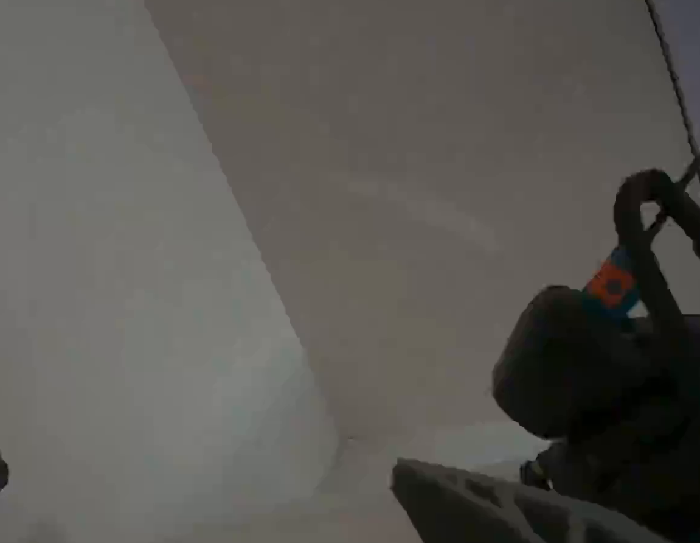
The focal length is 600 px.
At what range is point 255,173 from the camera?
31.17 inches

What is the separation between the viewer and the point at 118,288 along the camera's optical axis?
568 mm

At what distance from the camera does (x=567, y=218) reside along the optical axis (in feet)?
2.313

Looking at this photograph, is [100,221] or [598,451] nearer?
[598,451]

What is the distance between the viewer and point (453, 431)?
84.0 centimetres

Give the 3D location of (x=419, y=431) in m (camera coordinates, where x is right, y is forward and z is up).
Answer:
(0.105, 0.869, -0.226)

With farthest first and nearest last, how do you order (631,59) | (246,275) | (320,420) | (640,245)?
(320,420) > (246,275) > (631,59) > (640,245)

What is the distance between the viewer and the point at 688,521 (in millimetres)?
164

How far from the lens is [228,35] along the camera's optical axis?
0.725m

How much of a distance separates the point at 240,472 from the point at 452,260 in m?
0.361

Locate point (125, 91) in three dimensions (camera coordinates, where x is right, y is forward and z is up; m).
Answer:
(-0.252, 0.655, 0.214)

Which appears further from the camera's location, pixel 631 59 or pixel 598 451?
pixel 631 59

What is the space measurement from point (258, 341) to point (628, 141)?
47.8 centimetres

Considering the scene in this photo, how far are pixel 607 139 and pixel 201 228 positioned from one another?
46.1 centimetres

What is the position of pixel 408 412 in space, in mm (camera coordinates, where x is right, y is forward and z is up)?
(89, 869, -199)

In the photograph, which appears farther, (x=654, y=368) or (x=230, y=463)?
(x=230, y=463)

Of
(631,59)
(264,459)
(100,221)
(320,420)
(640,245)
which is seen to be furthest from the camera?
(320,420)

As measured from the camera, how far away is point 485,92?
67.6cm

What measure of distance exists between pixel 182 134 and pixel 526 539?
0.728 meters

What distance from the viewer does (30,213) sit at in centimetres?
49.0

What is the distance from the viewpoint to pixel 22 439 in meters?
0.426

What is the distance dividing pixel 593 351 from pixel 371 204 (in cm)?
60.2

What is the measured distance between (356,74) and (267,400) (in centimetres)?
41.6
